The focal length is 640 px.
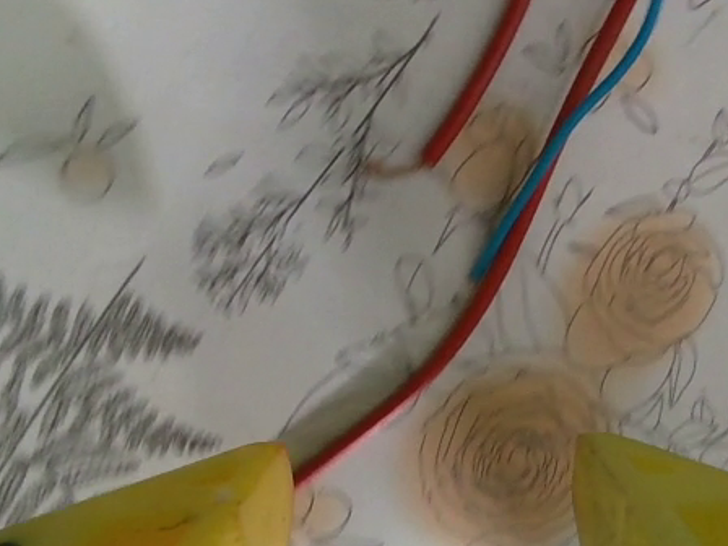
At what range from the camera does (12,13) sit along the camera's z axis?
9.9 centimetres

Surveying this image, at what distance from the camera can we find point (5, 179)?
10.5 cm

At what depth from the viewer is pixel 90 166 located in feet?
0.343

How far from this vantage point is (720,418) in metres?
0.120

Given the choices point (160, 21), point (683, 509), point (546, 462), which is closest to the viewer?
point (683, 509)

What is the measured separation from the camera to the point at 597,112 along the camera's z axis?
0.105 metres

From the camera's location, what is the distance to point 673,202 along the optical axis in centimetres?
11.0

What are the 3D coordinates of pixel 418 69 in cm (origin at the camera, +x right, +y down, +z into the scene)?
(0.9, -3.4, 10.3)

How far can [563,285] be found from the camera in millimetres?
112

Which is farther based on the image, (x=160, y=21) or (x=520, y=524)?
(x=520, y=524)

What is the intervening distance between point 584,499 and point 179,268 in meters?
0.073

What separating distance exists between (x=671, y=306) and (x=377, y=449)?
61 mm

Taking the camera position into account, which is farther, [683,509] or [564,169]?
[564,169]

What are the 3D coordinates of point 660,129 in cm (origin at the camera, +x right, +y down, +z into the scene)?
(5.2, -2.5, 10.6)

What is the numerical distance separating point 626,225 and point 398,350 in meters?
0.047

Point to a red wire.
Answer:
[522, 229]

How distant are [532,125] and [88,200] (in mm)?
74

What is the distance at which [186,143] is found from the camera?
104mm
